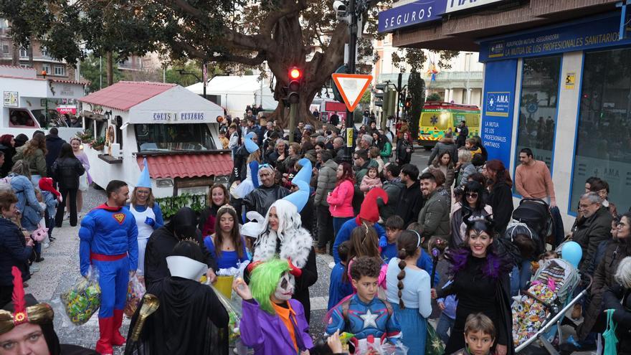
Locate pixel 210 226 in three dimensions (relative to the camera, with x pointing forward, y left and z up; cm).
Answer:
(657, 119, -56)

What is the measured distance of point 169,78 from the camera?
6856cm

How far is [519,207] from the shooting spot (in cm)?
715

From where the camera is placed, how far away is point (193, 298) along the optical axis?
3.68 meters

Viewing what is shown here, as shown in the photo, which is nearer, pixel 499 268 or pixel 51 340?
pixel 51 340

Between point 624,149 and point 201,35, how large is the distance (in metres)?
17.0

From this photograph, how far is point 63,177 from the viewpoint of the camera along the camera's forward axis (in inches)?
427

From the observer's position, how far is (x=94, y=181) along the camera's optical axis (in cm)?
1450

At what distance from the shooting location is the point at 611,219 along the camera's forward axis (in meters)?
6.23

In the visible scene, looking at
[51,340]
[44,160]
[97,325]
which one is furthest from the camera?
[44,160]

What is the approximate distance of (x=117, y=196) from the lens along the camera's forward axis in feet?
18.6

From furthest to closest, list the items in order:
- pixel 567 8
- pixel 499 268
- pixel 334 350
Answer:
pixel 567 8 → pixel 499 268 → pixel 334 350

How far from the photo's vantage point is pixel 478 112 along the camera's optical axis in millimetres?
31219

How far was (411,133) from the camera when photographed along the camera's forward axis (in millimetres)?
31344

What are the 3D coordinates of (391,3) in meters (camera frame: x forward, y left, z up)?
(29.70, -3.87, 8.88)

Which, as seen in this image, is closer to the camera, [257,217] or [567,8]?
[257,217]

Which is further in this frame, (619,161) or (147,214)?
(619,161)

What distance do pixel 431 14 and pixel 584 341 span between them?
8601 millimetres

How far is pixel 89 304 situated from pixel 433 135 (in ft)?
84.7

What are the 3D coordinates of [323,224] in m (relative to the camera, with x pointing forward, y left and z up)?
(9.78, -0.13, -0.79)

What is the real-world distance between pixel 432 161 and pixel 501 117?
2577 mm

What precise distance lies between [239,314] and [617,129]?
8.21m

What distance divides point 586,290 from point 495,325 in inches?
65.6
